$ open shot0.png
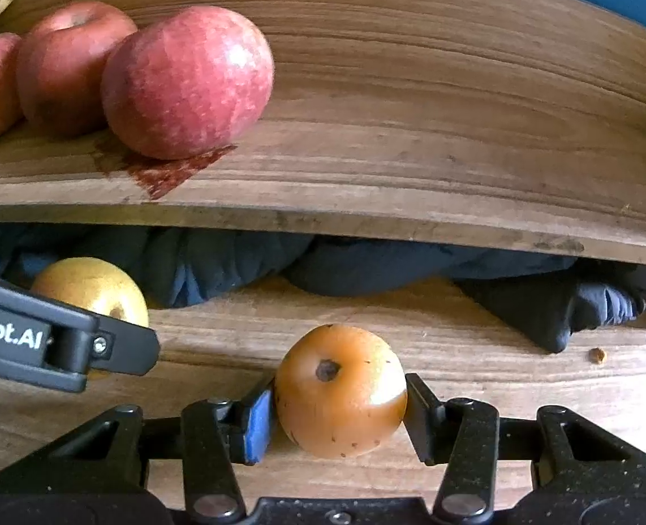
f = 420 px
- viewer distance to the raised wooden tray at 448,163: 15.8 cm
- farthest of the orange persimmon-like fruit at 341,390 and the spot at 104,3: the spot at 104,3
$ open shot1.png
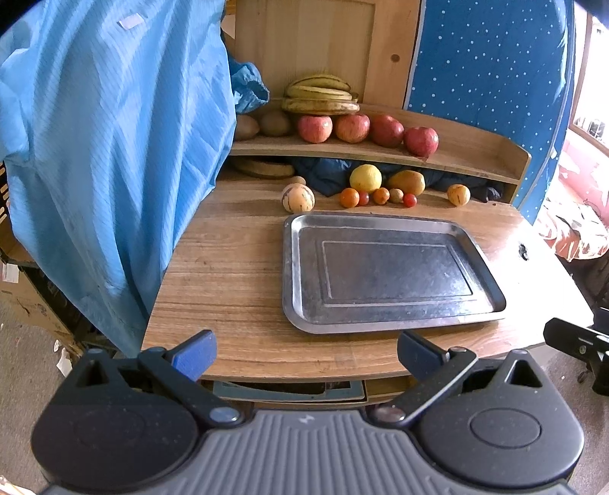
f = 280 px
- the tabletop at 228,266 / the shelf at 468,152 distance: 57.6 cm
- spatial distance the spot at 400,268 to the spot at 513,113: 52.9 cm
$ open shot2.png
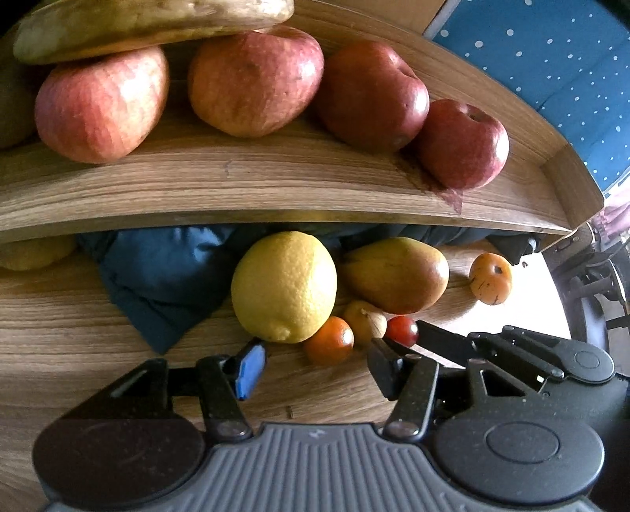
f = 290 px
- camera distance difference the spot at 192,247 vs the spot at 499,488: 9.1 cm
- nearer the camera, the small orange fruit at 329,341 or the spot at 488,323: the small orange fruit at 329,341
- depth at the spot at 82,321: 12.6 cm
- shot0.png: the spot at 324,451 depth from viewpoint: 11.7 cm
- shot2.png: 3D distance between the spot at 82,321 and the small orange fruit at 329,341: 14.4 cm
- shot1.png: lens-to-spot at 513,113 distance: 46.3 cm
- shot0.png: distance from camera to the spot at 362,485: 14.0 cm
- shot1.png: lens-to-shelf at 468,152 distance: 54.0 cm
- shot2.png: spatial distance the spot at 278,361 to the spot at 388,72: 16.8 cm
